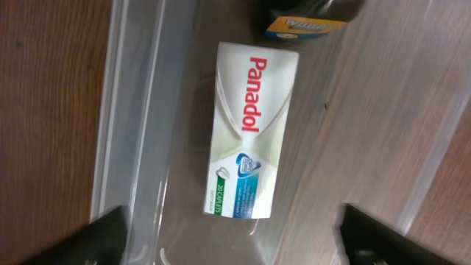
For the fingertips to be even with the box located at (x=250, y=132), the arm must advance 7.6cm.
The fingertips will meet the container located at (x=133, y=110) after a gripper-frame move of 8.1cm left, 0.5cm up and 10.7cm forward.
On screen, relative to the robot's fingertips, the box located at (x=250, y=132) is higher.
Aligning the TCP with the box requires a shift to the right.
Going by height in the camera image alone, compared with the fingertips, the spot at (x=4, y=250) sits lower.
